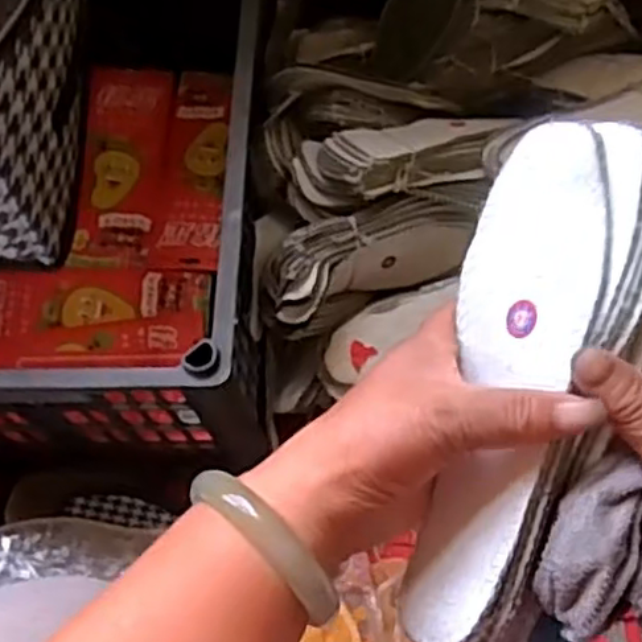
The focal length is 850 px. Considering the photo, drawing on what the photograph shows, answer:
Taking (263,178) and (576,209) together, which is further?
(263,178)

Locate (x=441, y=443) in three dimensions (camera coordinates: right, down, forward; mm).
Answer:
(45, 45, 311)

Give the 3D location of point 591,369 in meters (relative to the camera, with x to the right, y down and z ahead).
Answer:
(0.101, 0.018, 0.308)

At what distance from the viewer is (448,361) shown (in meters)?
0.35

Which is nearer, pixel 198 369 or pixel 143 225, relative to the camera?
pixel 198 369

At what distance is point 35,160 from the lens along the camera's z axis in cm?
61.9

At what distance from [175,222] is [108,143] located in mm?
120

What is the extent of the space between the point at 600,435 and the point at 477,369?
2.27 inches

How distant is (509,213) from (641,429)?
0.351 feet

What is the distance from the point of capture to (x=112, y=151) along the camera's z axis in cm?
95.4

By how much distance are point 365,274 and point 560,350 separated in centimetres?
48.3

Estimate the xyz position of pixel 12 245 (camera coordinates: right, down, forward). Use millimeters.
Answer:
(-218, -52, 657)

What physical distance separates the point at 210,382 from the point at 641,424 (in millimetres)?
374

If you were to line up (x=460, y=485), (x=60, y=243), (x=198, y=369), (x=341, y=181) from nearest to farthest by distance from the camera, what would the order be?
1. (x=460, y=485)
2. (x=198, y=369)
3. (x=60, y=243)
4. (x=341, y=181)

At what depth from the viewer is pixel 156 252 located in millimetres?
901

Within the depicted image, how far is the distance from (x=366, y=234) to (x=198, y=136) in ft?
0.90

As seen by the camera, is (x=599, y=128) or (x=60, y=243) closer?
(x=599, y=128)

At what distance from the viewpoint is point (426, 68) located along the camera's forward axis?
36.60 inches

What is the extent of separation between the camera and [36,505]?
83.6cm

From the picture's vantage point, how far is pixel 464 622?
32.3 cm

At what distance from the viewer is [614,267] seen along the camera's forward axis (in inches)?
12.41

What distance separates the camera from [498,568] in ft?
1.05

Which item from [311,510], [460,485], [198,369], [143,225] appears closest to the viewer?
[311,510]
